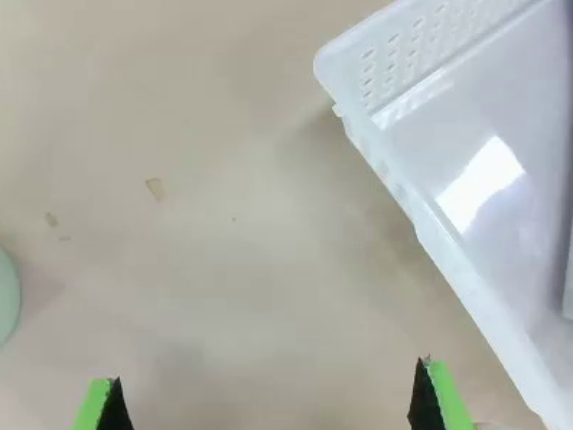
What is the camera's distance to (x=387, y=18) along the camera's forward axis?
0.577ft

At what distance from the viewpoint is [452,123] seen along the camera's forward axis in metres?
0.248

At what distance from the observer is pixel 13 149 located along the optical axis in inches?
10.48

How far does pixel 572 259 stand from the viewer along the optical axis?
0.232 m

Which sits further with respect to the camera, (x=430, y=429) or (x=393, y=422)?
(x=393, y=422)

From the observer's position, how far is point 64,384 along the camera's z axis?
0.244m

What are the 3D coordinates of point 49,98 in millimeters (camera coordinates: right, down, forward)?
(-132, -67, 269)

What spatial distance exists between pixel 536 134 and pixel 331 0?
0.127m

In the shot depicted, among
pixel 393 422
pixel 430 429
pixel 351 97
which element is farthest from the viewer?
pixel 393 422

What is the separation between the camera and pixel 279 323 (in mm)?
242

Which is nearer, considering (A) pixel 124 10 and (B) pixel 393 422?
(B) pixel 393 422

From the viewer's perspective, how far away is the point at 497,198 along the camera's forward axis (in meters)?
0.241

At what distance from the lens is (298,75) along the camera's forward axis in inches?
10.19

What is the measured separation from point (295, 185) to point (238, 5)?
105 millimetres

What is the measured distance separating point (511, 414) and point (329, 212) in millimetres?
134

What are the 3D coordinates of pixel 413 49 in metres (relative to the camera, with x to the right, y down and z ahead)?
(0.054, -0.069, 0.209)

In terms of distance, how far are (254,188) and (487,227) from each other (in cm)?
11.4

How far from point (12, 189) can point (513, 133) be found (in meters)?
0.268

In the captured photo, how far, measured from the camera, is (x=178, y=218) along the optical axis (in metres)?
0.253

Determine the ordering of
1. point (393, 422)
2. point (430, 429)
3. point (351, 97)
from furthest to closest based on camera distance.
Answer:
point (393, 422), point (351, 97), point (430, 429)

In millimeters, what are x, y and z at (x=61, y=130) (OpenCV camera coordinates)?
(-122, -47, 265)

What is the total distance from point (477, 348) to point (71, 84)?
9.96 inches
